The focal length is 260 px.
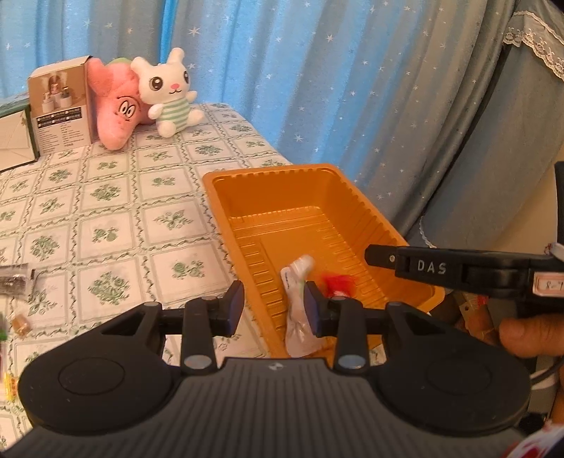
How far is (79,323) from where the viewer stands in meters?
0.212

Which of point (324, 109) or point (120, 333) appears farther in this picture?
point (324, 109)

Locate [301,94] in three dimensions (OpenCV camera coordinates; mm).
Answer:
(85, -428, 803)

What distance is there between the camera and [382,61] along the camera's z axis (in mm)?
760

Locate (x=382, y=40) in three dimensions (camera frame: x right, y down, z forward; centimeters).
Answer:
(36.9, -63.2, 69.8)

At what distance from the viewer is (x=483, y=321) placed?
34.63 inches

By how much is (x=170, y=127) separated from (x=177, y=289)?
35.5 centimetres

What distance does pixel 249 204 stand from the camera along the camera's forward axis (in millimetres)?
378

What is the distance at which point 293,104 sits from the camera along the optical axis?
833 millimetres

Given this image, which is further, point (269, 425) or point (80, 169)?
point (80, 169)

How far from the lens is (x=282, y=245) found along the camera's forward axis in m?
0.360

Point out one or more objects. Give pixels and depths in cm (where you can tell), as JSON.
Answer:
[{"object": "orange plastic tray", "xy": [282, 197], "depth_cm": 39.9}, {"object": "brown product box", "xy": [60, 106]}, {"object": "green-floral checked tablecloth", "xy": [106, 211], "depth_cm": 32.9}, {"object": "pink plush", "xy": [116, 109], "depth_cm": 43.2}]

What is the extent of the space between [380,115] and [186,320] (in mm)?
1078

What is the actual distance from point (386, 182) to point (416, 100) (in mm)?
396

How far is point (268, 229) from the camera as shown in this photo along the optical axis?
37.5 cm

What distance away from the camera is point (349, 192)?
0.382 m

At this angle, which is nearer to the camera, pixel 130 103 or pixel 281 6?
pixel 130 103

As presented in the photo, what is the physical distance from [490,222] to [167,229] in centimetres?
118.0
